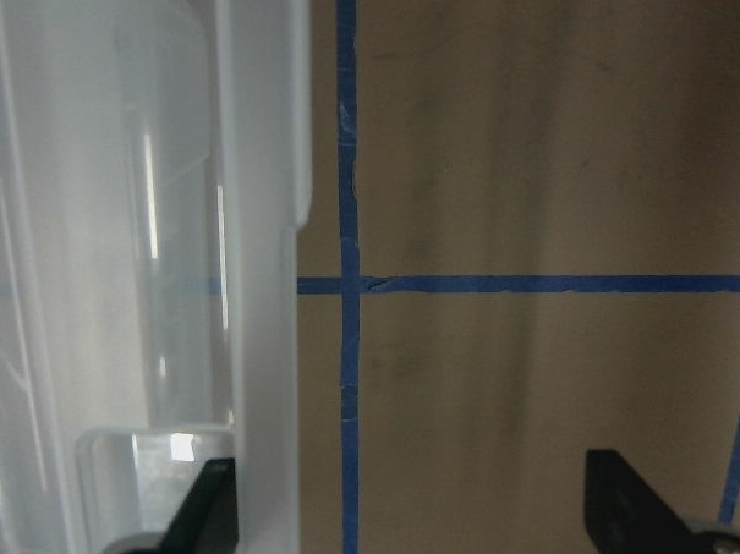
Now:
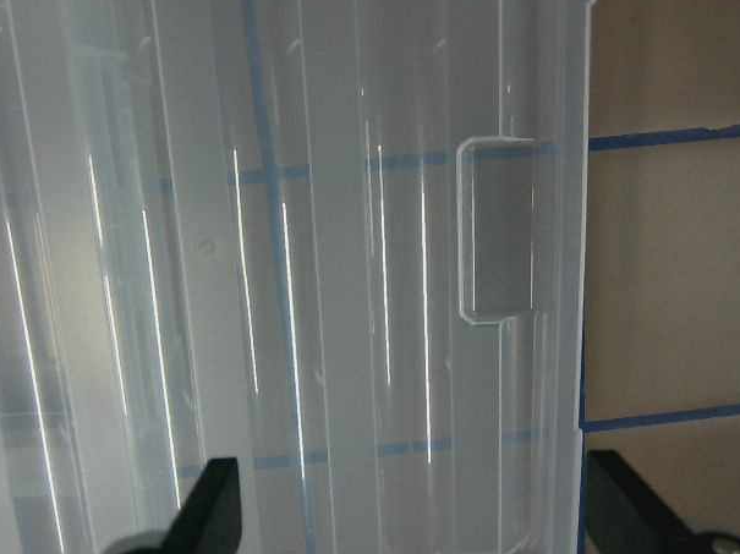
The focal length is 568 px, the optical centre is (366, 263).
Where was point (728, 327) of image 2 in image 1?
out of view
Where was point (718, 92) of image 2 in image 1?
out of view
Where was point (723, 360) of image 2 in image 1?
out of view
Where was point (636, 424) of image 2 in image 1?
out of view
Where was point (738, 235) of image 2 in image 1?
out of view
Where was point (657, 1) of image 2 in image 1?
out of view
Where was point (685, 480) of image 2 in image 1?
out of view
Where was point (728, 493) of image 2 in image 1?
out of view
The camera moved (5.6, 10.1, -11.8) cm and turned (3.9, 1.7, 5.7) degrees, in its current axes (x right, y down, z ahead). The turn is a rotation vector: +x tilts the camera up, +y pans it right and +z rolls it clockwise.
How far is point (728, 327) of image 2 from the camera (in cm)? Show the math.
In image 1: out of view, so can't triangulate
Depth ≈ 47.7 cm
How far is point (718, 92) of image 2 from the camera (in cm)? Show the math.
In image 1: out of view, so can't triangulate
Depth ≈ 43.5 cm
